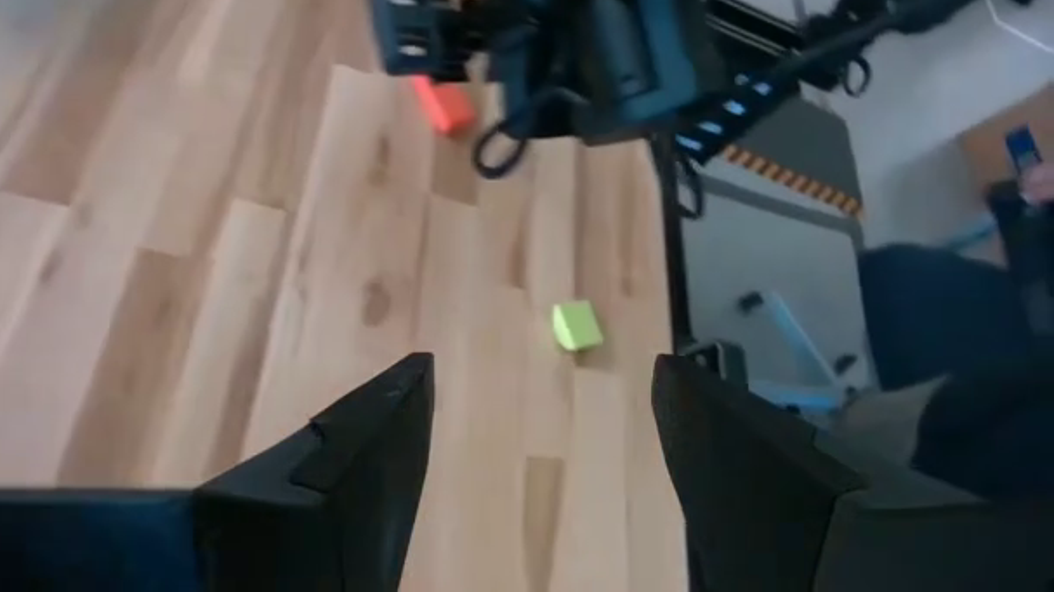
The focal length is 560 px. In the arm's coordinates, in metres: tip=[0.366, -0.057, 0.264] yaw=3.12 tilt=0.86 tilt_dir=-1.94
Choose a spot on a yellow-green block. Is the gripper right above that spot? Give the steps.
Yellow-green block: pixel (577, 332)
Where the gripper would land: (358, 497)
Offset right in the image: about 0.147 m
Offset up in the image: about 0.120 m
Image right, in the arm's axes = (cos(yaw), sin(yaw)) = (cos(3.12), sin(3.12)) = (-1.000, 0.022)
Image up, in the arm's axes = (-sin(yaw), cos(yaw)) = (-0.022, -1.000)
Move = offset right * image right + offset up * image up = 0.147 * (-1.000, 0.022) + 0.120 * (-0.022, -1.000) = (-0.150, -0.117) m
Target = tip + move = (0.366, -0.057) + (-0.150, -0.117) = (0.216, -0.174) m
Length of the move = sqrt((-0.150)^2 + (-0.117)^2) = 0.190 m
Lined up (within 0.02 m)? 0.190 >= 0.02, so no
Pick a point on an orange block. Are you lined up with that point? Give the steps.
Orange block: pixel (447, 105)
Where the gripper would land: (358, 497)
Offset right in the image: about 0.038 m
Offset up in the image: about 0.307 m
Image right, in the arm's axes = (cos(yaw), sin(yaw)) = (cos(3.12), sin(3.12)) = (-1.000, 0.022)
Image up, in the arm's axes = (-sin(yaw), cos(yaw)) = (-0.022, -1.000)
Move = offset right * image right + offset up * image up = 0.038 * (-1.000, 0.022) + 0.307 * (-0.022, -1.000) = (-0.045, -0.306) m
Target = tip + move = (0.366, -0.057) + (-0.045, -0.306) = (0.321, -0.363) m
Length of the move = sqrt((-0.045)^2 + (-0.306)^2) = 0.309 m
Lined up (within 0.02 m)? 0.309 >= 0.02, so no
